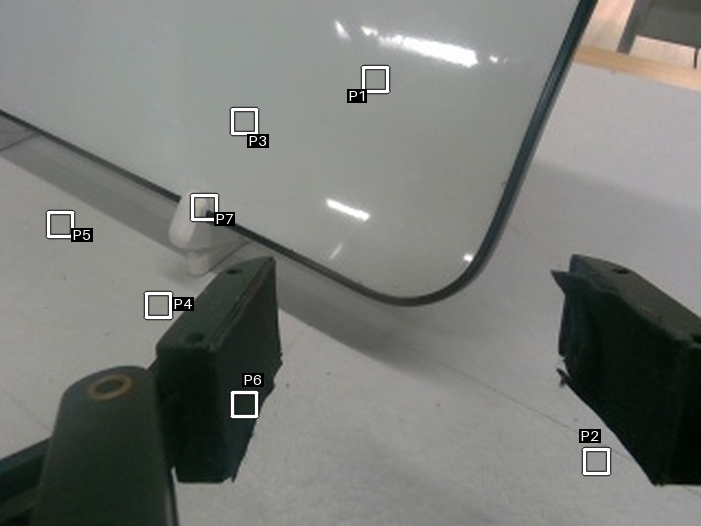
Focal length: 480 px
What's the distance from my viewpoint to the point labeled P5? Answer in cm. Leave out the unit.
23.4
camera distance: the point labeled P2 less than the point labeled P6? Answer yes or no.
No.
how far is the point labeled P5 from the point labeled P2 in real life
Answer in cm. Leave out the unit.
24.8
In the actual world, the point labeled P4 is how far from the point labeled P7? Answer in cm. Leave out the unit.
4.5
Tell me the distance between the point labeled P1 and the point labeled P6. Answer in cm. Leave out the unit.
12.1
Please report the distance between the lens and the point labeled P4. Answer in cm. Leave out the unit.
19.8
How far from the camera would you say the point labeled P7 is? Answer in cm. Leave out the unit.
19.0
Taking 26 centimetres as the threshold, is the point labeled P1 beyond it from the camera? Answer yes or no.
No.
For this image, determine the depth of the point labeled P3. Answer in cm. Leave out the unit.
18.6
